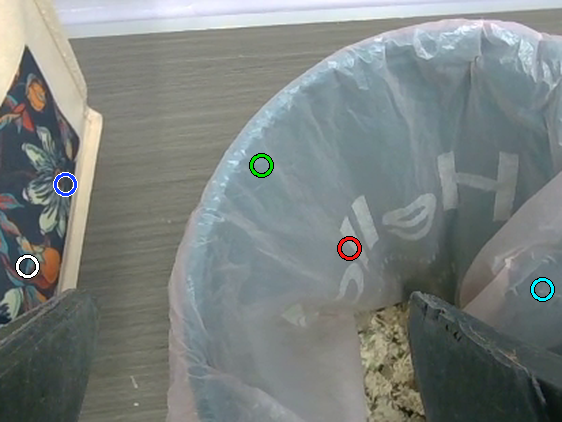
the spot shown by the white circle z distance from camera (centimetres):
35.7
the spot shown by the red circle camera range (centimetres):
30.2
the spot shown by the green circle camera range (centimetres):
20.8
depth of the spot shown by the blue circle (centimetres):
42.0
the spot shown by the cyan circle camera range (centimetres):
28.2
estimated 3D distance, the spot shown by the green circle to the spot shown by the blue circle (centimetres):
26.8
